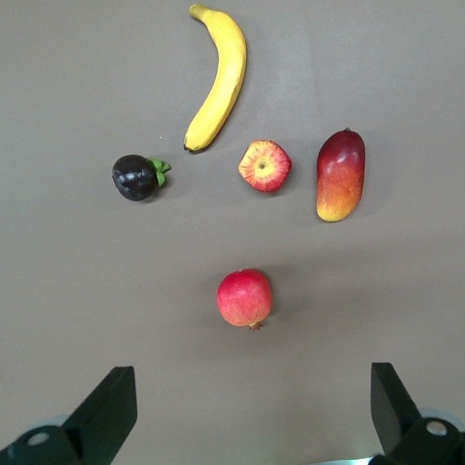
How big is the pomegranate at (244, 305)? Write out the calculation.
Physical size ≈ 7.5 cm
Opposite edges: (244, 270), (244, 325)
Size in pixels = 325 − 270 = 55 px
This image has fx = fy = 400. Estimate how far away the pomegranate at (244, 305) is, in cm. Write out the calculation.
Distance = focal length × physical size ÷ size in pixels = 400 × 7.5 ÷ 55 = 54.5 cm
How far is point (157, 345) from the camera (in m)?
0.613
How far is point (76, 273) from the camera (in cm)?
59.6
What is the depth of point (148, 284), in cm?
59.6
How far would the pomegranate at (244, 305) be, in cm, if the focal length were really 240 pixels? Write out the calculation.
Distance = focal length × physical size ÷ size in pixels = 240 × 7.5 ÷ 55 = 32.7 cm
